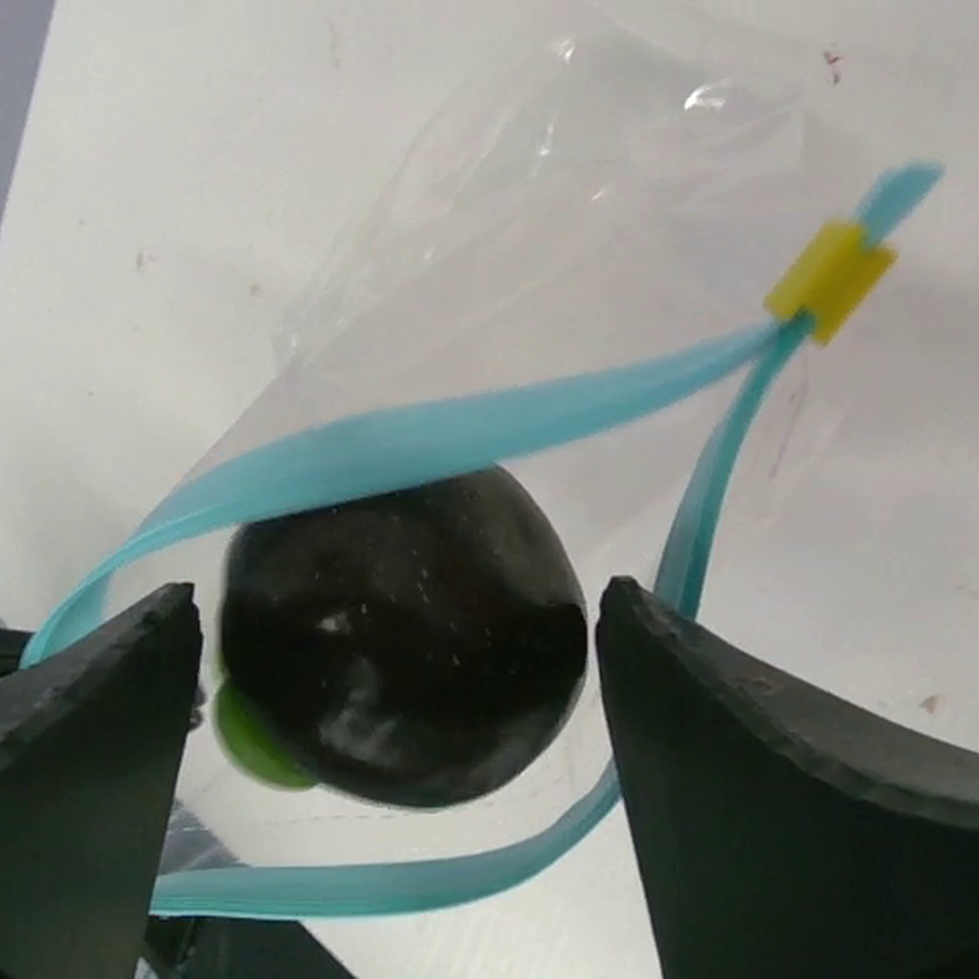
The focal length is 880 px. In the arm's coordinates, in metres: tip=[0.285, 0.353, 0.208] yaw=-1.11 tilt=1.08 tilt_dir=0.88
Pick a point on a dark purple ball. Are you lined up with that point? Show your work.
Dark purple ball: at (406, 633)
Spot straight below the gripper: (397, 602)
Offset right in the image ≈ 0.011 m
Offset up in the image ≈ -0.003 m
Image right, in the arm's axes = (cos(yaw), sin(yaw)) = (cos(-1.11), sin(-1.11)) = (0.445, -0.896)
Image up, in the arm's axes = (-sin(yaw), cos(yaw)) = (0.896, 0.445)
Move = offset right * image right + offset up * image up = 0.011 * (0.445, -0.896) + (-0.003) * (0.896, 0.445) = (0.002, -0.011) m
New position = tip + move = (0.285, 0.353) + (0.002, -0.011) = (0.287, 0.342) m
Distance to move = sqrt(0.002^2 + (-0.011)^2) = 0.011 m
Lined up (within 0.02 m)? 0.011 < 0.02, so yes
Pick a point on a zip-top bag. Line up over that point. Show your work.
Zip-top bag: at (519, 225)
Spot straight below the gripper: (397, 602)
Offset right in the image ≈ -0.081 m (measured in the arm's xy plane; from this camera angle, the point appears right of the landing spot)
Offset up in the image ≈ 0.138 m
Image right, in the arm's axes = (cos(yaw), sin(yaw)) = (cos(-1.11), sin(-1.11)) = (0.445, -0.896)
Image up, in the arm's axes = (-sin(yaw), cos(yaw)) = (0.896, 0.445)
Move = offset right * image right + offset up * image up = -0.081 * (0.445, -0.896) + 0.138 * (0.896, 0.445) = (0.088, 0.134) m
New position = tip + move = (0.285, 0.353) + (0.088, 0.134) = (0.373, 0.487) m
Distance to move = sqrt(0.088^2 + 0.134^2) = 0.160 m
Already lined up (within 0.02 m)? 0.160 >= 0.02, so no
